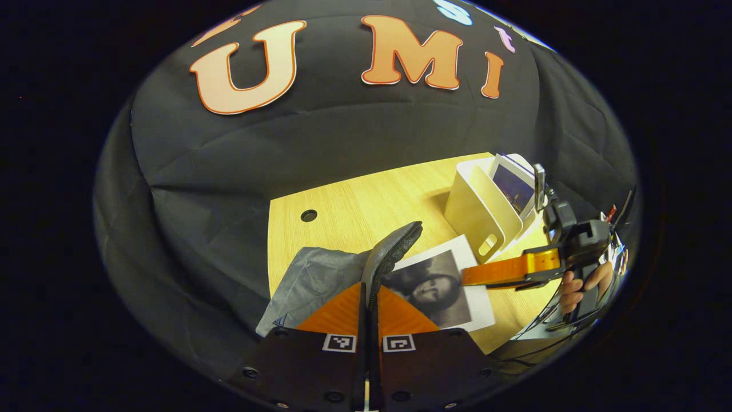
- Tell me how far into the scene the grey schoolbag @ (314,280) sits, measured from the camera. Use centimetres.
- 41.6 cm.
- How far into the scene is the white bookshelf @ (477,212), counting from the camera, in centimetres?
- 40.2 cm.
- The spot at pixel (290,170) and the spot at pixel (342,76): which one is nearer to the camera?
- The spot at pixel (342,76).
